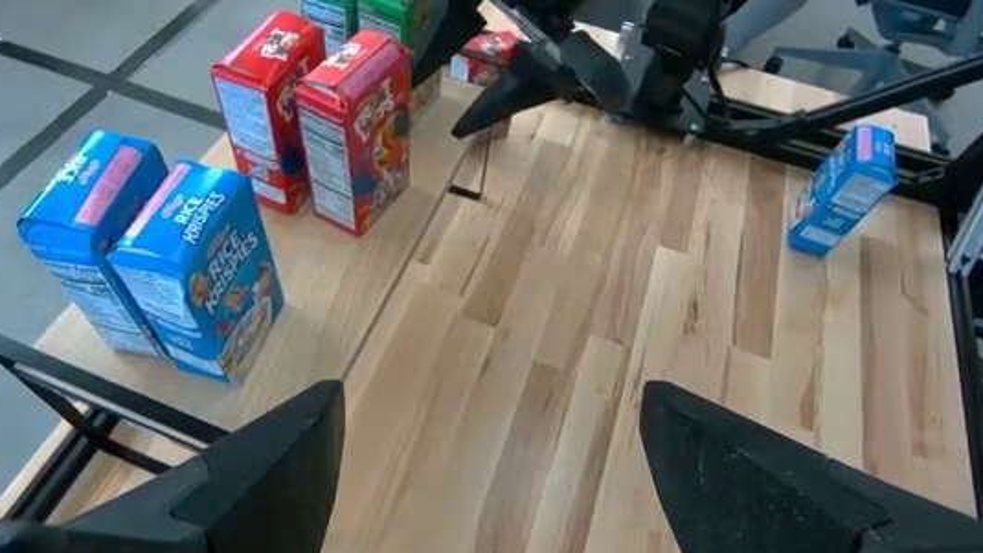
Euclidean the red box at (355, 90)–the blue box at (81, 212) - 165 millimetres
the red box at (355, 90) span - 131 millimetres
